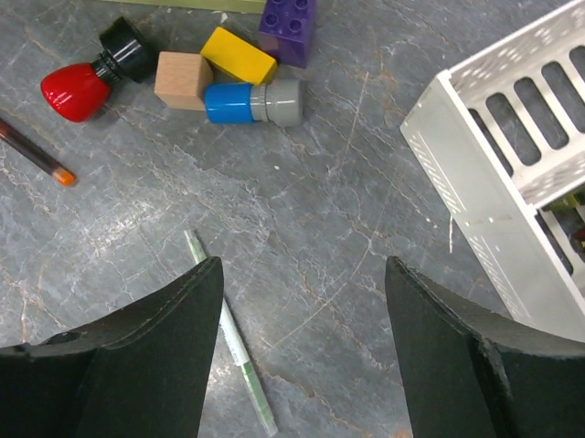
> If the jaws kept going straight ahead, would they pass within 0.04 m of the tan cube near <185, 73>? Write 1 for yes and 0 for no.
0
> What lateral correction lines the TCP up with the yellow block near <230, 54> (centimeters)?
5.4 cm to the left
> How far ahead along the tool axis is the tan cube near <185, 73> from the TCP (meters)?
Around 0.161 m
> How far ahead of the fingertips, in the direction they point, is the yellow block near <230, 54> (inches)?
Around 7.4 in
